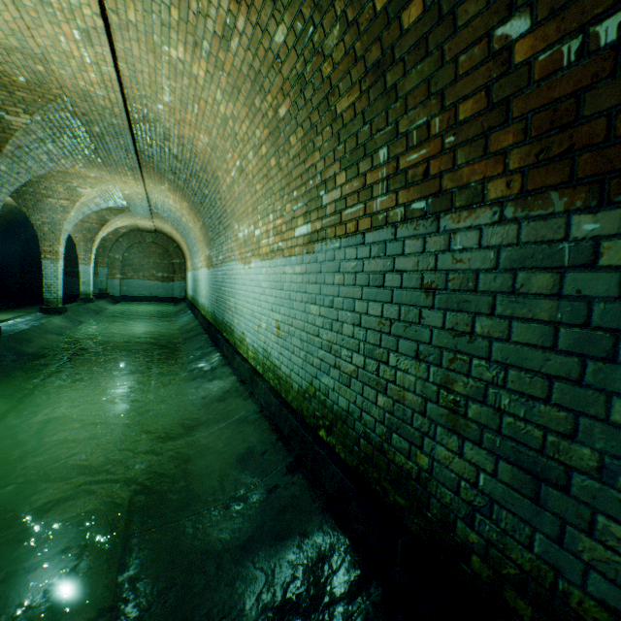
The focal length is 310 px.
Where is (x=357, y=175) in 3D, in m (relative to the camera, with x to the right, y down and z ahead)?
(0.32, -0.92, 2.11)

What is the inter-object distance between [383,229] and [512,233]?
797 millimetres

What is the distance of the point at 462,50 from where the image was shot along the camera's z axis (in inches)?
52.2

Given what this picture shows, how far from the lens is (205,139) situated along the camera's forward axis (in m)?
4.99

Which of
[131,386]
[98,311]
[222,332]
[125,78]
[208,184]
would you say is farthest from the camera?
[98,311]

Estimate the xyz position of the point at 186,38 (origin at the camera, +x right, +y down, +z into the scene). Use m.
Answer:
(-1.32, -2.90, 3.31)

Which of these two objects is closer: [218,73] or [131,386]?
[218,73]

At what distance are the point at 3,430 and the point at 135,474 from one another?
231 cm

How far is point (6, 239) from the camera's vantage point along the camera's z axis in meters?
17.3

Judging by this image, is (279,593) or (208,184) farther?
(208,184)

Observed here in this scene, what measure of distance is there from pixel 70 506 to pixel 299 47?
415 centimetres

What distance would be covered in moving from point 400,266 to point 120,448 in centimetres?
372

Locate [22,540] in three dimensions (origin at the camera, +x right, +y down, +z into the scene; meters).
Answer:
(-2.12, 1.69, 2.28)

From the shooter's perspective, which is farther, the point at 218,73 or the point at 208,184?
the point at 208,184

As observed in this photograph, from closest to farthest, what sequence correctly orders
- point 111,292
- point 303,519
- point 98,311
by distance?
point 303,519, point 98,311, point 111,292

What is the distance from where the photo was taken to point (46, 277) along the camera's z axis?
10.6 metres

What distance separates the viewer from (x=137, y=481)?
2.82m

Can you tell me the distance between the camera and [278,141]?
318 centimetres

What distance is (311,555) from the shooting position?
73.9 inches

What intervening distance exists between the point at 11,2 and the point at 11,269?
1975 centimetres

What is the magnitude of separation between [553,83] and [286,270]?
103 inches

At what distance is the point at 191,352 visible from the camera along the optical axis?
7.29 metres

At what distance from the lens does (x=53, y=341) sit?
7.88 metres
